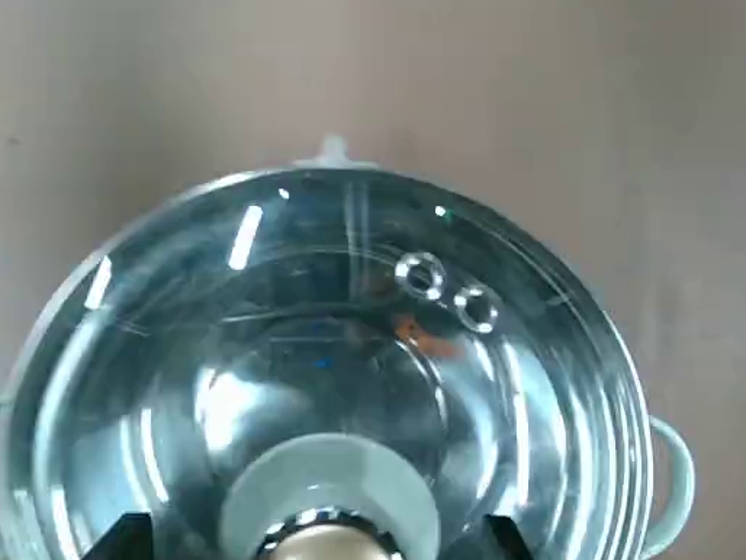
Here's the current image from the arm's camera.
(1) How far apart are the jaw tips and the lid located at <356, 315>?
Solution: Around 135 mm to the lid located at <356, 315>.
